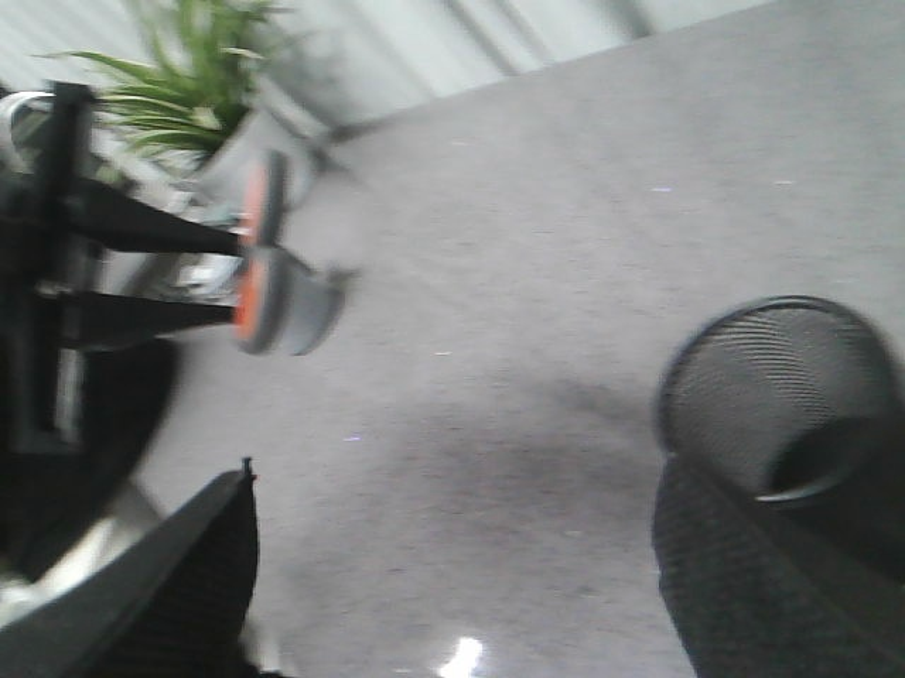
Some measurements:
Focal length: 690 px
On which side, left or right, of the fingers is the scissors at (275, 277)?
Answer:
From the hand's current position, the scissors at (275, 277) is to the left.
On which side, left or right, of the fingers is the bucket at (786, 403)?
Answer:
From the hand's current position, the bucket at (786, 403) is to the right.
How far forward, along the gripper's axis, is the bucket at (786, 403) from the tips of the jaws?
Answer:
Moving straight along its axis, the tool tip reaches the level of the bucket at (786, 403) after 193 mm.
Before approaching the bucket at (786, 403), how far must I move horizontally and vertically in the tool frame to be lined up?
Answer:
Aligning the claw with the bucket at (786, 403) in gripper coordinates takes 157 mm to the right and 79 mm down.
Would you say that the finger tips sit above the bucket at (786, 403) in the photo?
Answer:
No.
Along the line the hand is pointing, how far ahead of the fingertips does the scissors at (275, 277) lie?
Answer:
Along where the gripper points, the separation between its tips and the scissors at (275, 277) is 190 mm.
